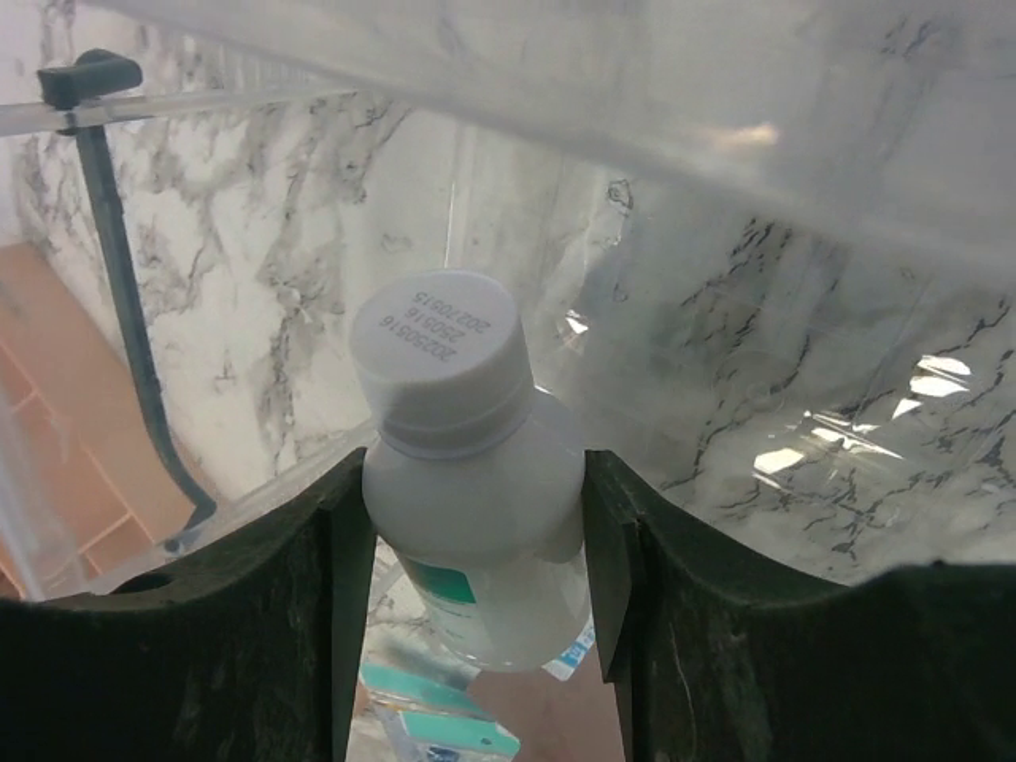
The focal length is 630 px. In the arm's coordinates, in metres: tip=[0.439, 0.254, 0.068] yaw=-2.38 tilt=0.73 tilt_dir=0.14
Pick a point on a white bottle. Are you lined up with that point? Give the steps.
White bottle: pixel (467, 477)
Spot straight below the gripper: (578, 385)
Gap right in the picture ≈ 0.015 m (measured parallel to the ground, though from here the point appears left of the landing spot)
Gap up in the picture ≈ 0.017 m (measured parallel to the ground, though from here the point appears below the landing spot)
Picture right, in the arm's axes = (cos(yaw), sin(yaw)) = (cos(-2.38), sin(-2.38)) = (-0.724, -0.690)
Picture up, in the arm's axes = (-sin(yaw), cos(yaw)) = (0.690, -0.724)
Move = gap right · picture right + gap up · picture up = 0.015 · (-0.724, -0.690) + 0.017 · (0.690, -0.724) = (0.001, -0.023) m
New position = tip + move = (0.439, 0.254) + (0.001, -0.023) = (0.440, 0.231) m
Length of the move = √(0.001² + (-0.023)²) = 0.023 m
Lined up (within 0.02 m)? 0.023 ≥ 0.02, so no
